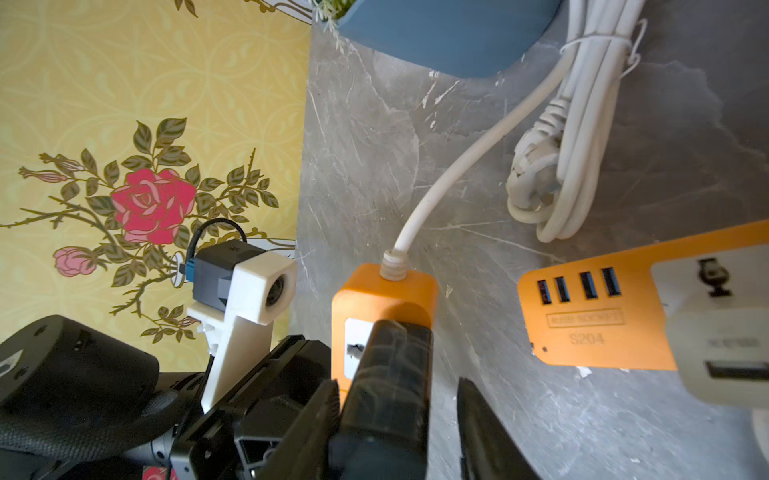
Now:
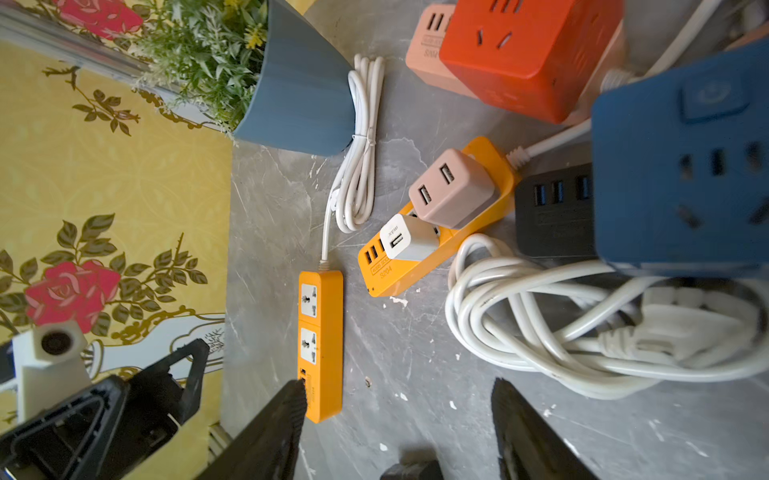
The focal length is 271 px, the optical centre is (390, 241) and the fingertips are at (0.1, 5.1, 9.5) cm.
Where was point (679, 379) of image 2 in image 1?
out of view
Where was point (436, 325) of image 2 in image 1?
[656, 445]
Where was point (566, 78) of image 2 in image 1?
out of view
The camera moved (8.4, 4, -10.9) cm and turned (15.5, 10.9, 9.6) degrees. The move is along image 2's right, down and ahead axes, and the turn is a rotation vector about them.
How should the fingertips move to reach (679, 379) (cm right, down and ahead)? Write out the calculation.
Same point in image 1: out of view, so can't triangulate
Depth ≈ 12.4 cm
Right of the camera ≈ 13.3 cm
Down from the camera ≈ 6.0 cm
From the fingertips = (right, down, depth) - fingertips = (13.3, 6.0, 12.4) - (0.1, 5.1, 9.5) = (13.2, 0.9, 2.9) cm
Is that point where the fingertips would close? no
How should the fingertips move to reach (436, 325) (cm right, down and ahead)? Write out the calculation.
Same point in image 1: (656, 445)
Lens distortion: small
With the camera's turn undone = (656, 445) rotated by (-15.5, -10.9, -9.6) degrees = (651, 483)
Parallax in x = 651 - 436 = 215 px
Pixels from centre = 651 - 390 = 261 px
Depth = (focal length * move right - pixels from centre * move ahead) / parallax = (271 * 8.4 - 261 * (-10.9)) / 215 = (2276.4 - (-2844.9)) / 215 = 5121.3 / 215 = 23.8 cm
Right of the camera ≈ 4.0 cm
Down from the camera ≈ 6.9 cm
From the fingertips = (right, down, depth) - fingertips = (4.0, 6.9, 23.8) - (0.1, 5.1, 9.5) = (3.9, 1.8, 14.3) cm
Is that point where the fingertips would close? no
